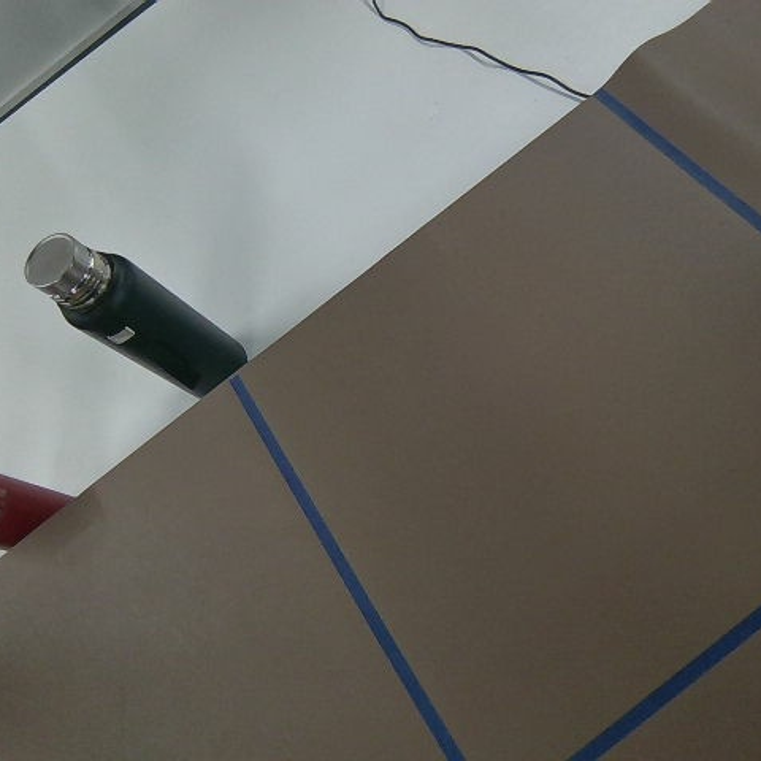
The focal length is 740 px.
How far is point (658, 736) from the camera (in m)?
0.450
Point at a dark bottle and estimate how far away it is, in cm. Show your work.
Location: (107, 297)
Endpoints: (111, 348), (155, 281)
Size in pixels = √((155 - 111)² + (348 - 281)²) = 80 px
Real size ≈ 6.8 cm
Distance = focal length · real size / size in pixels = 740 · 6.8 / 80 = 62.9 cm
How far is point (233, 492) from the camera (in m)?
0.594
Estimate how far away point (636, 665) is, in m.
0.468
